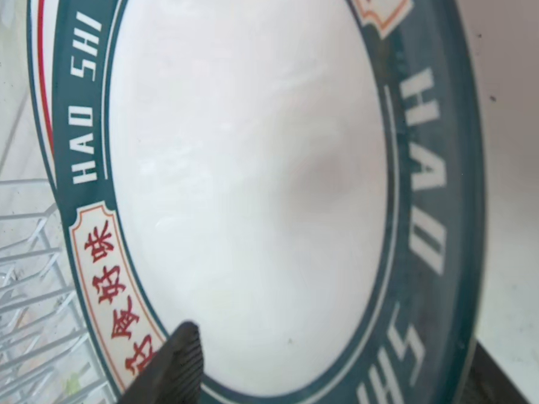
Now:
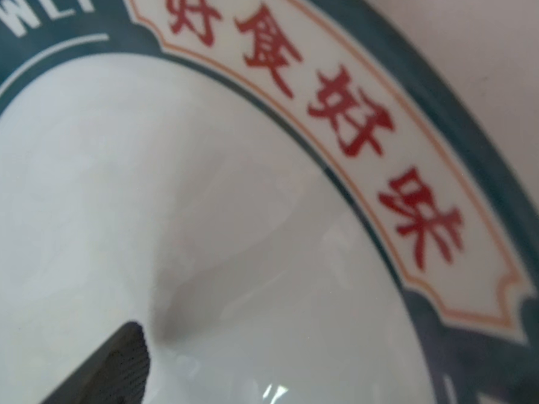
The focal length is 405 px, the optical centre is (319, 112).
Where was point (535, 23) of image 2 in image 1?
out of view
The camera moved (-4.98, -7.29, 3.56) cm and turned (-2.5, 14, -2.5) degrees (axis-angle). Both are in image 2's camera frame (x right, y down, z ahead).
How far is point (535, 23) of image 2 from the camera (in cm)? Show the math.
In image 1: out of view, so can't triangulate
Estimated depth ≈ 8.5 cm
